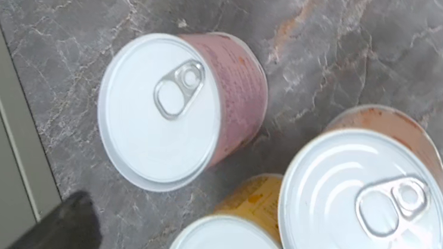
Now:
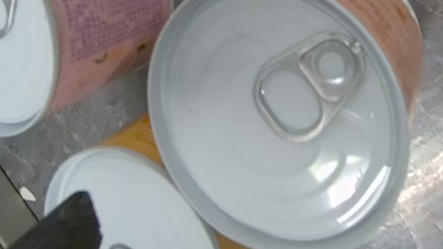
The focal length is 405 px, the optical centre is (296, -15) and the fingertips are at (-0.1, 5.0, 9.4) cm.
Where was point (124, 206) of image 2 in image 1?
out of view
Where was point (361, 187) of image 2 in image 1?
out of view
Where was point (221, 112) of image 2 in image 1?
[330, 210]
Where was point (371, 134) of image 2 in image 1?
[427, 245]
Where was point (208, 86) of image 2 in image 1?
[323, 190]
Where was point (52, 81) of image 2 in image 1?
[204, 160]
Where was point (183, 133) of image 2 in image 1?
[299, 219]
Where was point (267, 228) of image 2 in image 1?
out of view
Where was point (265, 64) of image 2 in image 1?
[366, 185]
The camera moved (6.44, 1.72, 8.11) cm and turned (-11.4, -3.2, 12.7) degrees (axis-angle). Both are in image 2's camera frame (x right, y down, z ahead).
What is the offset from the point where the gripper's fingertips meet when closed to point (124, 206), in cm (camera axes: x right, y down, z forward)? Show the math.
Same point in image 1: out of view, so can't triangulate
Depth by eye ≈ 14.1 cm
Right of the camera ≈ -6.0 cm
Down from the camera ≈ 7.2 cm
Offset = (right, down, depth) - fingertips = (-6.0, 7.2, 14.1) - (-0.1, 5.0, 9.4) = (-5.9, 2.2, 4.7) cm
Would closing now pinch that exact spot? no
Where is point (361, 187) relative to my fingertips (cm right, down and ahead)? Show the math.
Same point in image 1: out of view, so can't triangulate
Depth by eye ≈ 11.2 cm
Right of the camera ≈ 1.8 cm
Down from the camera ≈ 5.2 cm
Offset = (right, down, depth) - fingertips = (1.8, 5.2, 11.2) - (-0.1, 5.0, 9.4) = (1.9, 0.2, 1.8) cm
Would closing now pinch that exact spot? maybe
